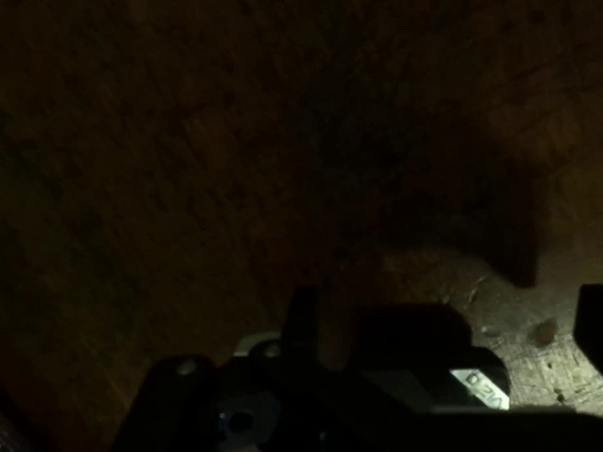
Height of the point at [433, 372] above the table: 27 mm.
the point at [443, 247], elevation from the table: 0 mm.
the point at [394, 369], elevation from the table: 26 mm.
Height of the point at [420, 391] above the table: 28 mm.
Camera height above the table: 171 mm.
